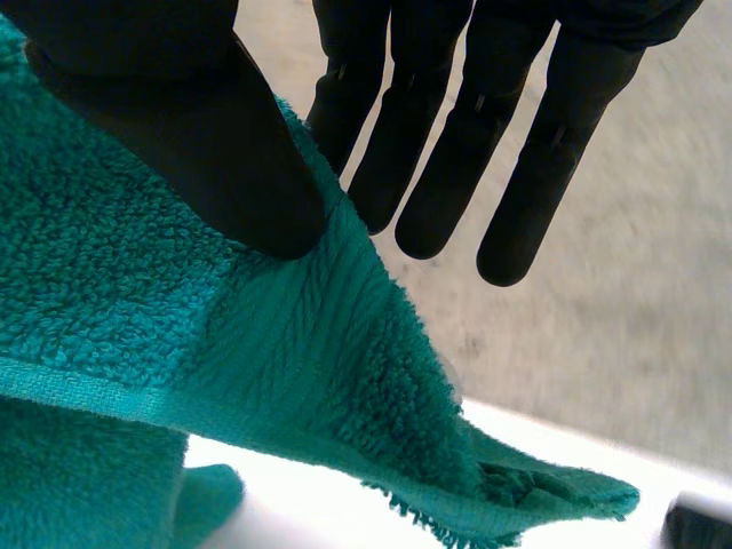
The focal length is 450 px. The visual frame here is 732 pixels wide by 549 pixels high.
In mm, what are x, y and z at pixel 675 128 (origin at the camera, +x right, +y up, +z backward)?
(355, 161, -505)

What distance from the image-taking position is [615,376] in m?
0.55

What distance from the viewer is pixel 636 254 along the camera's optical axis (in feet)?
1.73

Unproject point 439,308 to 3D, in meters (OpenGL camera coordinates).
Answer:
(0.105, -0.051, -0.611)

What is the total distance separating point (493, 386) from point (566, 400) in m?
0.09

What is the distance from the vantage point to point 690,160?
50.3cm

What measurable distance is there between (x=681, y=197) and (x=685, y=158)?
44 millimetres

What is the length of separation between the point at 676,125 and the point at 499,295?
277mm

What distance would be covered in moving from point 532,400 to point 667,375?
0.16 metres

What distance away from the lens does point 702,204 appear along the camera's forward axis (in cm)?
50.2

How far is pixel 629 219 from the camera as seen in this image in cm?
52.7

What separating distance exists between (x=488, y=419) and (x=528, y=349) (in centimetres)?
10.3

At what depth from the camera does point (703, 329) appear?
511mm

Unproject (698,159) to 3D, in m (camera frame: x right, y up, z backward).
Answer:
(0.378, 0.125, -0.501)

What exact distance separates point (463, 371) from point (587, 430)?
0.17 m

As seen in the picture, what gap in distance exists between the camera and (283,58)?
65.2 cm

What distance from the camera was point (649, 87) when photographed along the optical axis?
508 mm

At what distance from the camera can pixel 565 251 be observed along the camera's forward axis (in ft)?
1.81
